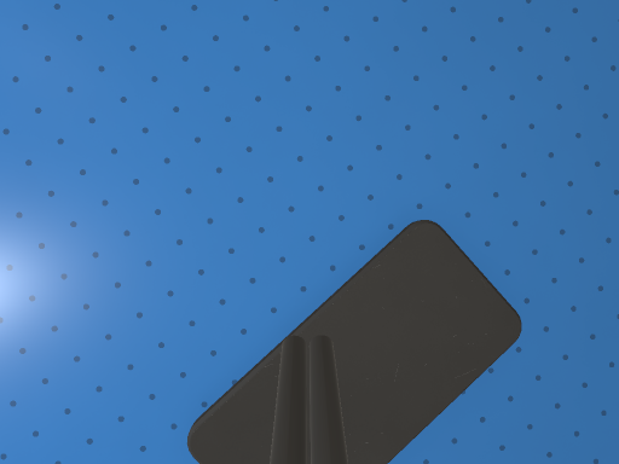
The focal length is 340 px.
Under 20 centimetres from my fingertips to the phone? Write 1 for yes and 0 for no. 1
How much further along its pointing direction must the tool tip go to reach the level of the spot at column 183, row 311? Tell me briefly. That'd be 6.5 centimetres.
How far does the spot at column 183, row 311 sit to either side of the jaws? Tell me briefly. Something like 5.8 centimetres to the left.
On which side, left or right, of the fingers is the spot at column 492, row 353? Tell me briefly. right
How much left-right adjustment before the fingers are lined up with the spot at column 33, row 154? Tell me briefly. That's 12.5 centimetres to the left.
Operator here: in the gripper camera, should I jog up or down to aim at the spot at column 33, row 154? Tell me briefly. Needs to go up.
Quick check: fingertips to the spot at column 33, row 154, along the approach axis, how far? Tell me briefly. About 8.5 centimetres.
